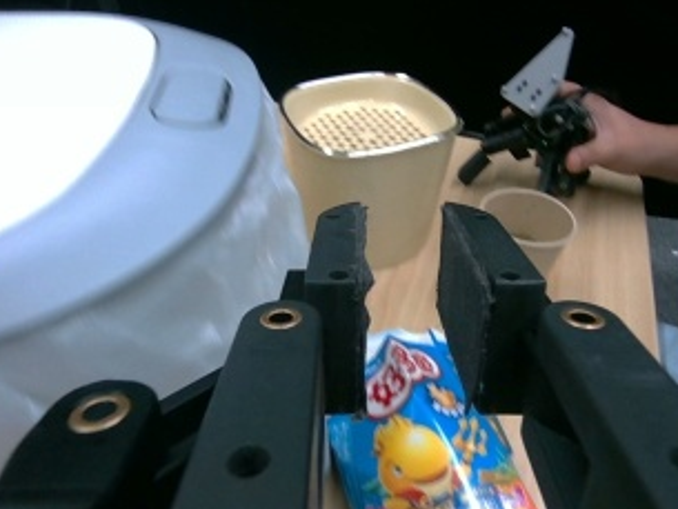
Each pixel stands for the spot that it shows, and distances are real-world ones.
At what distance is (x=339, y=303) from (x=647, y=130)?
1.662 ft

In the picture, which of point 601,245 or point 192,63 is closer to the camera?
point 192,63

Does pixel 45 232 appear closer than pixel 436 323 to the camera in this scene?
Yes

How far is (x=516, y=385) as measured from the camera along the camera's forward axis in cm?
8.7

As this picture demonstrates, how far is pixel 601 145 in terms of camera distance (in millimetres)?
457

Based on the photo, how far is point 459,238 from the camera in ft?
0.324

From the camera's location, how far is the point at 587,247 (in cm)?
47.4

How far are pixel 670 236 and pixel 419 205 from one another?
4.158 feet

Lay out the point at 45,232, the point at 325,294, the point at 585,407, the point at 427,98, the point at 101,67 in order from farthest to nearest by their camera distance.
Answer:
the point at 427,98 → the point at 101,67 → the point at 45,232 → the point at 325,294 → the point at 585,407

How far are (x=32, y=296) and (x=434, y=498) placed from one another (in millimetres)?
227

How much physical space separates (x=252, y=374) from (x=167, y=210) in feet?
0.211

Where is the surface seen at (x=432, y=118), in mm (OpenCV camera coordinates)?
(86, -124, 439)

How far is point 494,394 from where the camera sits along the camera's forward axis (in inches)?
3.45

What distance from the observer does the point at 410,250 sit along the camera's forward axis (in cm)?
45.6

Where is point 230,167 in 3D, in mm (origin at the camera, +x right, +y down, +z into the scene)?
(-29, -24, 134)

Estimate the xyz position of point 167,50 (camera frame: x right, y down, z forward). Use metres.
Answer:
(-0.063, -0.076, 0.183)

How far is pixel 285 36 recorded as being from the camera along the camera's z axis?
1052 millimetres

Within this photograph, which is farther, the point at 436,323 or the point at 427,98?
the point at 427,98

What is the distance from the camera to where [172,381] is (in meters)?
0.123

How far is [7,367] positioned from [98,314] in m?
0.019

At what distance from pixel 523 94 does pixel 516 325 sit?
0.435 meters

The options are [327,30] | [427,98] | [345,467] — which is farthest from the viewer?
[327,30]

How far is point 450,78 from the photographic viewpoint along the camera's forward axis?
0.899 m
